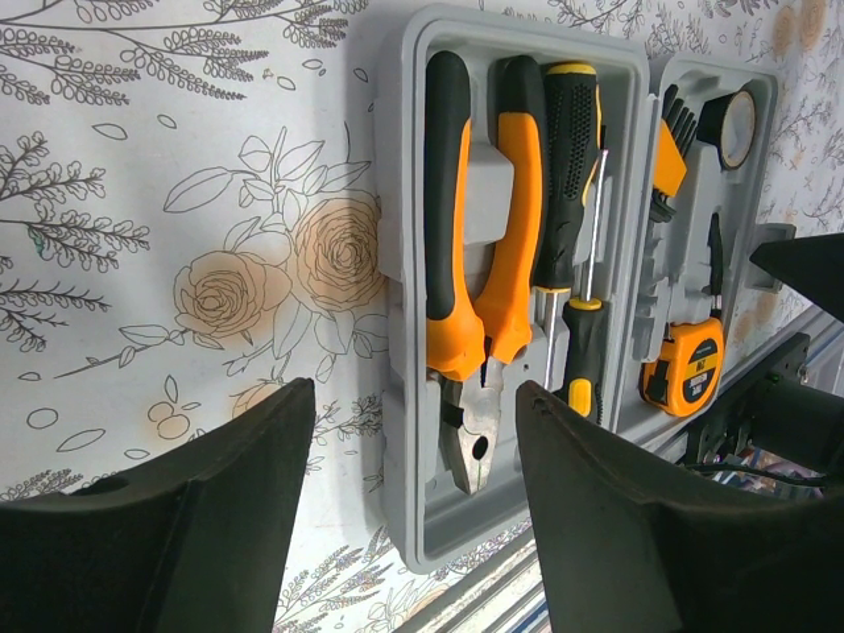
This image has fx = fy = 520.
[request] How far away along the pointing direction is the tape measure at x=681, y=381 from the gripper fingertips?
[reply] About 3 inches
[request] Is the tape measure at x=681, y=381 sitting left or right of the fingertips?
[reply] Right
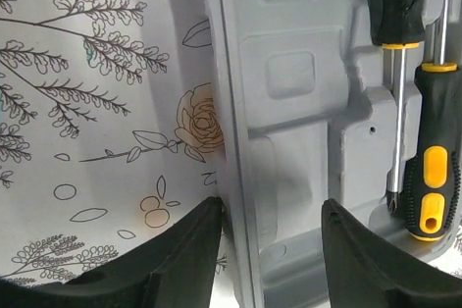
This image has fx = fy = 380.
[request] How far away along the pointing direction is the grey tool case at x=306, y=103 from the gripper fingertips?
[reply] About 1 inch
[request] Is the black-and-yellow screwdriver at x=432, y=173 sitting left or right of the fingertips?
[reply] Right
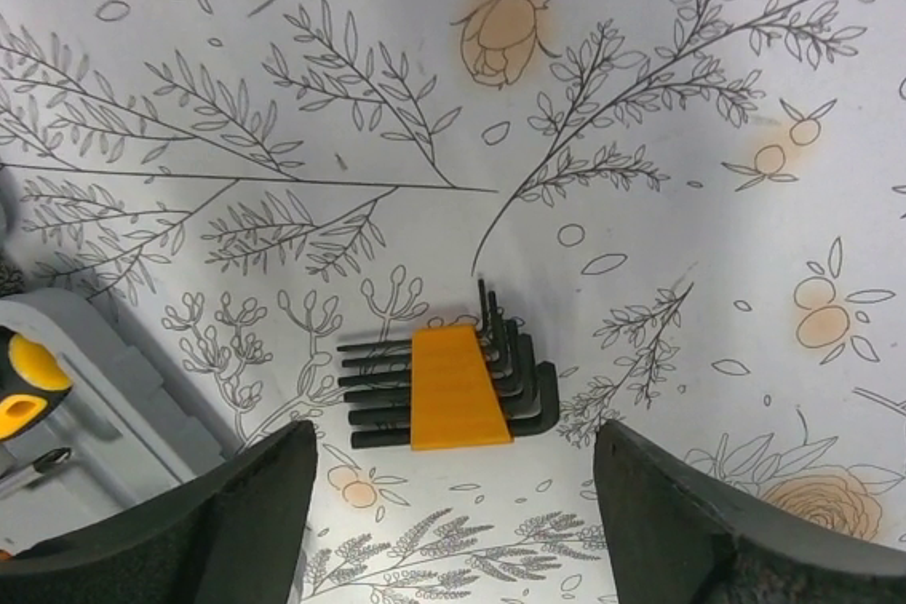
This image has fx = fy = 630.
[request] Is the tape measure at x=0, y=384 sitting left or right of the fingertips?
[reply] Left
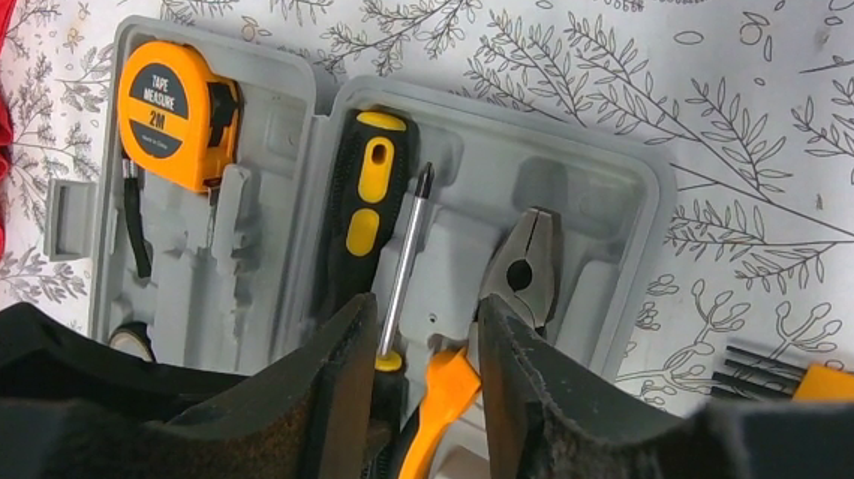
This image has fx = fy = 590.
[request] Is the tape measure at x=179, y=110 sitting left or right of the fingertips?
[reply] Left
